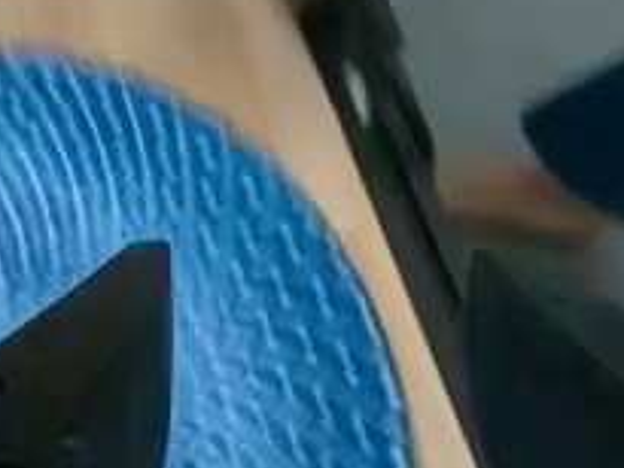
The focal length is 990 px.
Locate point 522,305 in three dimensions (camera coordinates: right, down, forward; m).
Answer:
(0.018, 0.006, 0.091)

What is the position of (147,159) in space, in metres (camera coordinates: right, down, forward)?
(-0.045, -0.020, 0.261)

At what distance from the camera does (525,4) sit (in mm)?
1180

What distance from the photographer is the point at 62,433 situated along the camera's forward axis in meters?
0.07

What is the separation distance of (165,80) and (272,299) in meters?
0.11

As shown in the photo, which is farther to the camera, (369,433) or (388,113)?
(388,113)

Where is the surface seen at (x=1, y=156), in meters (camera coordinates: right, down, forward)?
(-0.086, -0.021, 0.265)

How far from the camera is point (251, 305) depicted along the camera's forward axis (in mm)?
241

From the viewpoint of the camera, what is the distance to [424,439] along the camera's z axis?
0.887 ft

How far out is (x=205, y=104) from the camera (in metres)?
0.32

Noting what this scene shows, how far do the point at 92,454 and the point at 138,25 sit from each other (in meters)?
0.28

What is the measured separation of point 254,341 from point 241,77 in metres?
0.12

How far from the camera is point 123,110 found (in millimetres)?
267

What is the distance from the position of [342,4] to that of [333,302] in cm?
10.5

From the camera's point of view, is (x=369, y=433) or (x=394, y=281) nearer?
(x=369, y=433)

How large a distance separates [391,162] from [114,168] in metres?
0.09

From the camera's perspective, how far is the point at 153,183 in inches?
10.18

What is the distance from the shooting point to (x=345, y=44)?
310 mm

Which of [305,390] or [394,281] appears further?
[394,281]

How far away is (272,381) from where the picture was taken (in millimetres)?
233

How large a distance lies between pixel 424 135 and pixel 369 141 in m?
0.02
